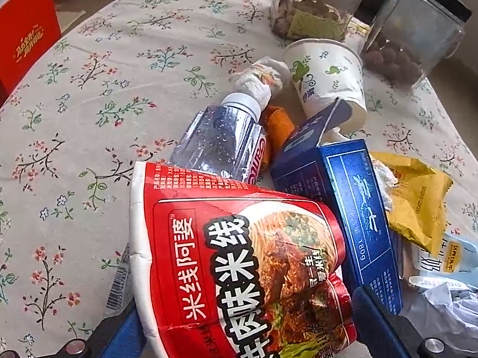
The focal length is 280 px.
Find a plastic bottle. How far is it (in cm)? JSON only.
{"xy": [222, 143], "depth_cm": 15.8}
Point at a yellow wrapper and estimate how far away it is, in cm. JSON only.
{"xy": [417, 215], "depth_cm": 18.1}
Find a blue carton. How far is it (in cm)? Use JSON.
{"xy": [336, 175], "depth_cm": 12.4}
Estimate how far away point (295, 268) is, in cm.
10.4
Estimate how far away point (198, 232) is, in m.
0.10
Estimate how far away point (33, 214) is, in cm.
16.1
